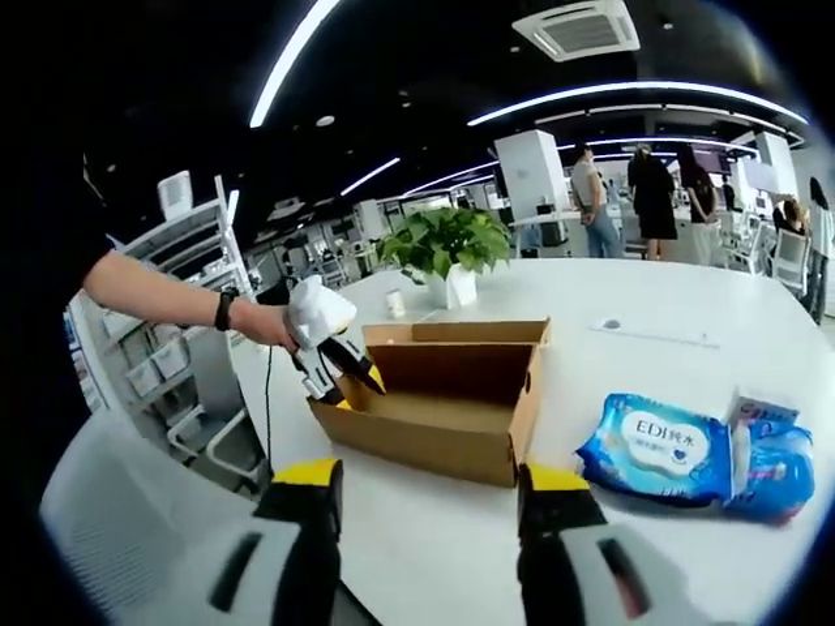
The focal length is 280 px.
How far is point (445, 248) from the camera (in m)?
0.699
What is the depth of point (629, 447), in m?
0.200
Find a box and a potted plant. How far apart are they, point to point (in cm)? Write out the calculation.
Box: pixel (457, 414), depth ≈ 38.2 cm
Potted plant: pixel (441, 247), depth ≈ 69.5 cm
Gap in the image plane ≈ 34.5 cm
Depth gap = 69.5 - 38.2 = 31.3 cm
Straight-line distance = √(gap in the image plane² + depth gap²) = √(34.5² + 31.3²) = 46.6 cm
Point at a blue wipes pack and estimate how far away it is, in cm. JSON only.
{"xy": [650, 449], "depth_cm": 18.7}
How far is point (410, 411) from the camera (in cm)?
41.4
